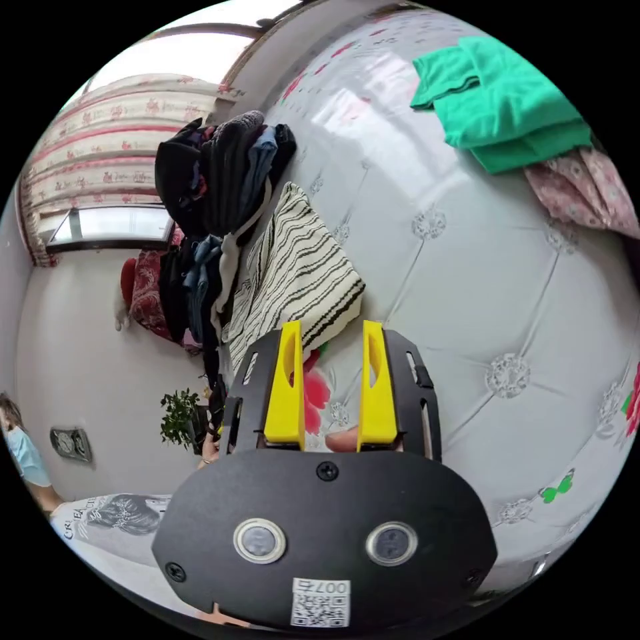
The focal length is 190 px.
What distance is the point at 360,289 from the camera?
0.563 feet

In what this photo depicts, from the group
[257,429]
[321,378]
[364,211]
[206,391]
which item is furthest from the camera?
[206,391]

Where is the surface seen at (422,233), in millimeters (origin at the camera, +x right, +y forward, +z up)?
(86, 136, 80)

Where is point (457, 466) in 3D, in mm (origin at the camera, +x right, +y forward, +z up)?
(110, 102, -113)

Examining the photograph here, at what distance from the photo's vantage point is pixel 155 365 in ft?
3.79

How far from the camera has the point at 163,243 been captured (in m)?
1.04

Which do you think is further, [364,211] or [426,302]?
[364,211]

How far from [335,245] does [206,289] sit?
52.6 cm

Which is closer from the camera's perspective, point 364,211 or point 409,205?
point 409,205

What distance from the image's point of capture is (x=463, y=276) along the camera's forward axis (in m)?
0.11

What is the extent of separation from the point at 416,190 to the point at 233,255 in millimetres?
582

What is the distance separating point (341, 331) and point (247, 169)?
1.427 feet

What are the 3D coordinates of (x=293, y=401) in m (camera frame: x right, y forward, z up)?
(-0.011, 0.072, -0.030)

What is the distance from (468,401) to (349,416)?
0.13 m

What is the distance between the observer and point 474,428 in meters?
0.10

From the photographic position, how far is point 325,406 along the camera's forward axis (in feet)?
0.75

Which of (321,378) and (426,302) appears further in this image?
(321,378)

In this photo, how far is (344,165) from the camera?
0.21 meters

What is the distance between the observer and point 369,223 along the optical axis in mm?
179

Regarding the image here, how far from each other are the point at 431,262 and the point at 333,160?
0.773 ft

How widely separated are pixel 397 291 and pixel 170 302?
68.6 cm

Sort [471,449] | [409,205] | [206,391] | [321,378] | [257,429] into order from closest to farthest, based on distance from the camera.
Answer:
[257,429], [471,449], [409,205], [321,378], [206,391]

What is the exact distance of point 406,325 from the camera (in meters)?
0.15
